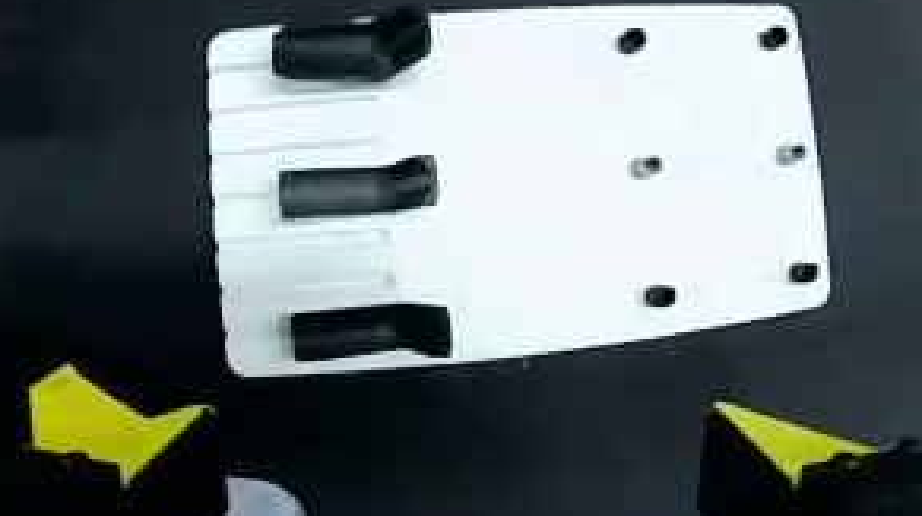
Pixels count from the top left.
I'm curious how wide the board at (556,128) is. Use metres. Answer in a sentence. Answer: The width of the board at (556,128) is 0.161 metres.
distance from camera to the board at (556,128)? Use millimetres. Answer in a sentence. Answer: From where the picture was taken, the board at (556,128) is about 306 millimetres away.
